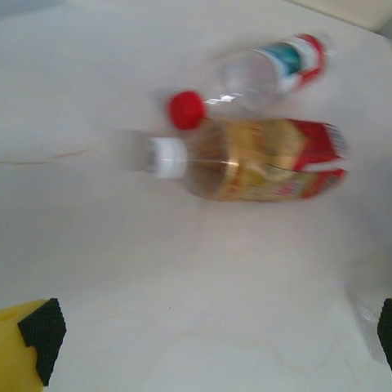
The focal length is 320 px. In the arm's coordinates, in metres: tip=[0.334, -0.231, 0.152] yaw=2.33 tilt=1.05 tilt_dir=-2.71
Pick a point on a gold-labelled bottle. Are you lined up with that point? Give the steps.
Gold-labelled bottle: at (254, 159)
Going straight down, the gripper lands at: (112, 346)
Gap right in the picture ≈ 0.073 m
Gap up in the picture ≈ 0.126 m
Picture right, in the arm's axes = (cos(yaw), sin(yaw)) = (cos(2.33), sin(2.33)) = (-0.688, 0.725)
Picture up, in the arm's axes = (-sin(yaw), cos(yaw)) = (-0.725, -0.688)
Move = gap right × picture right + gap up × picture up = 0.073 × (-0.688, 0.725) + 0.126 × (-0.725, -0.688) = (-0.142, -0.034) m
Target = tip + move = (0.334, -0.231) + (-0.142, -0.034) = (0.192, -0.265) m
Length of the move = √((-0.142)² + (-0.034)²) = 0.146 m
Lined up (within 0.02 m)? 0.146 ≥ 0.02, so no
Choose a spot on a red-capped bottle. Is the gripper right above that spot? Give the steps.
Red-capped bottle: at (270, 70)
Going straight down, the gripper lands at: (112, 346)
Gap right in the picture ≈ 0.094 m
Gap up in the picture ≈ 0.233 m
Picture right, in the arm's axes = (cos(yaw), sin(yaw)) = (cos(2.33), sin(2.33)) = (-0.688, 0.725)
Picture up, in the arm's axes = (-sin(yaw), cos(yaw)) = (-0.725, -0.688)
Move = gap right × picture right + gap up × picture up = 0.094 × (-0.688, 0.725) + 0.233 × (-0.725, -0.688) = (-0.234, -0.092) m
Target = tip + move = (0.334, -0.231) + (-0.234, -0.092) = (0.100, -0.323) m
Length of the move = √((-0.234)² + (-0.092)²) = 0.251 m
Lined up (within 0.02 m)? 0.251 ≥ 0.02, so no
